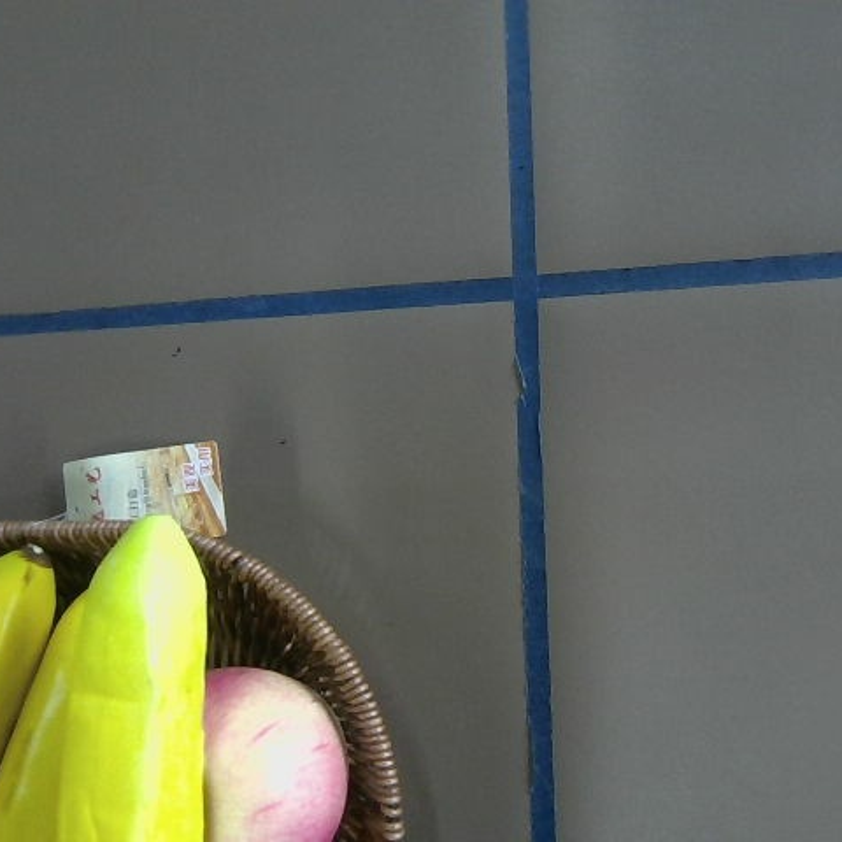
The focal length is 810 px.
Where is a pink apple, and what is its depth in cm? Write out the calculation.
Position in the image: (278, 779)
Edge pixels: (206, 754), (344, 754)
Size in the image = 344 − 206 = 138 px
Real size ≈ 4.9 cm
Distance from the camera = focal length × real size ÷ size in the image = 810 × 4.9 ÷ 138 = 28.8 cm
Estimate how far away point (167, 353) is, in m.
0.36
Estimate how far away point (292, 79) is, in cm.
35.7
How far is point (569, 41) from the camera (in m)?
0.34
